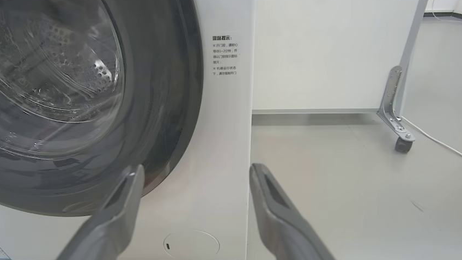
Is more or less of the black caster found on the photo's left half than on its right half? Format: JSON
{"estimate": "less"}

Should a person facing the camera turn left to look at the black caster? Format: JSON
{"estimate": "yes"}

